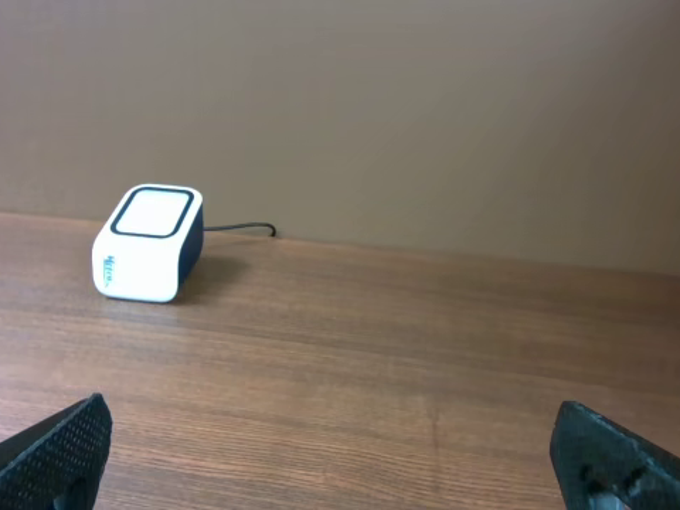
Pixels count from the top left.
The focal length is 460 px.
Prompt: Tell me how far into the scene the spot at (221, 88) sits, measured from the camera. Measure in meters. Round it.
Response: 0.56 m

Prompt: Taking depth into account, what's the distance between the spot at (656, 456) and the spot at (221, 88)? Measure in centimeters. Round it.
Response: 58 cm

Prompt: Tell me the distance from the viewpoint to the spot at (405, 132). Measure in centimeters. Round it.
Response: 57 cm

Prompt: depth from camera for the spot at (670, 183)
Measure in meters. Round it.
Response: 0.58 m

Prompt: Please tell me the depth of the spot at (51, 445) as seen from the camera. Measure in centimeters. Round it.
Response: 7 cm

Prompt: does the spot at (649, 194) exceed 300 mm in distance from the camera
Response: yes

